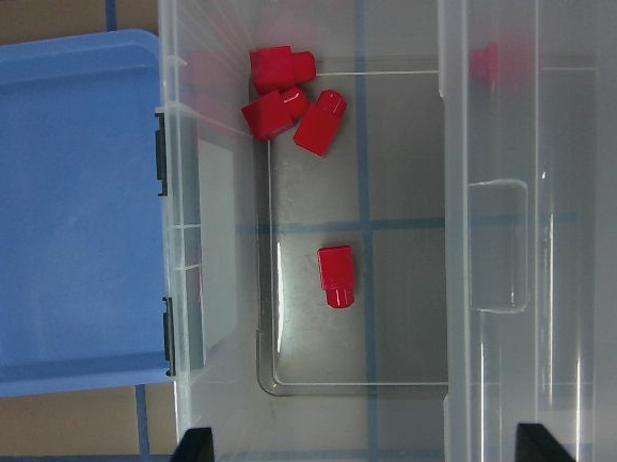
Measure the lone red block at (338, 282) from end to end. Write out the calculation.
True size ≈ 5.8 cm
Edge pixels: (334, 247), (341, 308)
Size in the image = √((341 − 334)² + (308 − 247)²) = 61 px
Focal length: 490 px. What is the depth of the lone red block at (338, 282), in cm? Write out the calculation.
Distance = focal length × true size ÷ size in the image = 490 × 5.8 ÷ 61 = 46.6 cm
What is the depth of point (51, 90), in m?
0.48
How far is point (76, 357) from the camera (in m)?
0.51
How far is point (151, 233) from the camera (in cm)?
49.2
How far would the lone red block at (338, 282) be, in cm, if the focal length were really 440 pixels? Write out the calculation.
Distance = focal length × true size ÷ size in the image = 440 × 5.8 ÷ 61 = 41.8 cm
